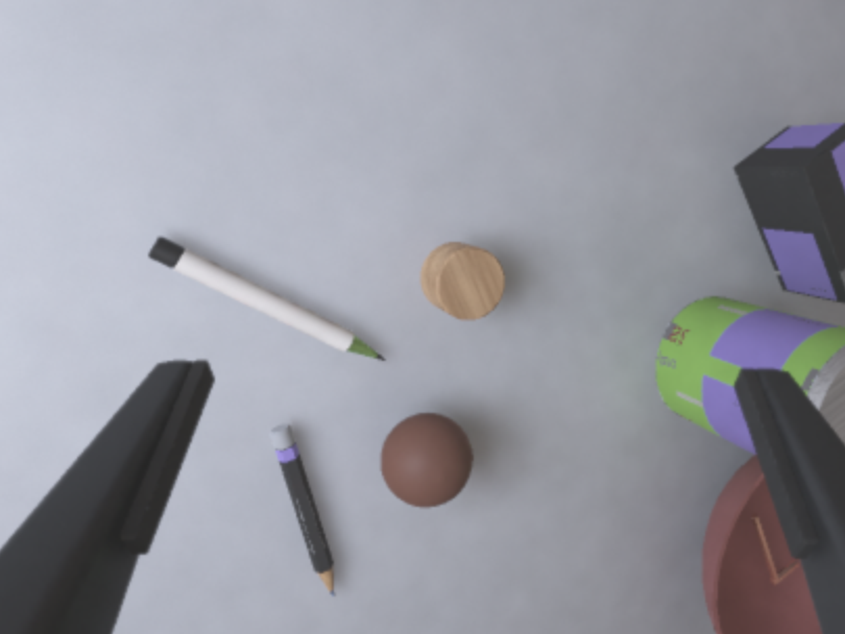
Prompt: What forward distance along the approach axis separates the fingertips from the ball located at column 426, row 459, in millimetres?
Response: 90 millimeters

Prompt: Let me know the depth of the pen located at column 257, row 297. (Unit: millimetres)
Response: 282 millimeters

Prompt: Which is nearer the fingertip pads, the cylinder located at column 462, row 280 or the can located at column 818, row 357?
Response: the cylinder

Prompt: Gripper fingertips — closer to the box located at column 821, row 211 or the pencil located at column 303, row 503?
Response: the pencil

